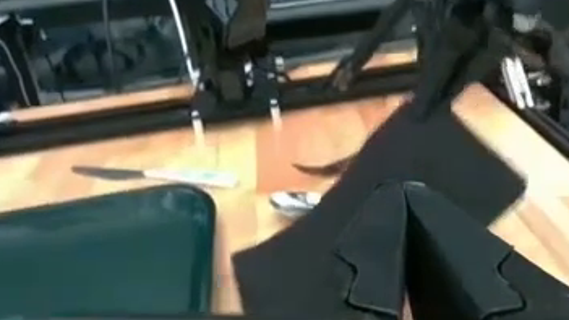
Operator: Measure the spot at pixel 307,163 to the spot at pixel 89,275, straight line. Give it in centimetres. Leave out the unit.
Robot: 26.6
Operator: Please report the distance between the lens and the spot at pixel 38,220. Give it in centimetres. Leave out the unit.
Robot: 56.2
Operator: For the spot at pixel 386,69 and the spot at pixel 89,275, which is farther from the camera?
Robot: spot at pixel 386,69
Operator: The spot at pixel 563,223 from the spot at pixel 386,69, distance, in centimetres? Leave out the unit.
Robot: 46.0
Operator: Estimate the camera's range to the spot at pixel 563,223. Give it in centimetres. Leave out the unit.
Robot: 44.9
Operator: How far is the spot at pixel 466,249 from where the picture was taken, in centimetres? Leave out the unit.
Robot: 7.2
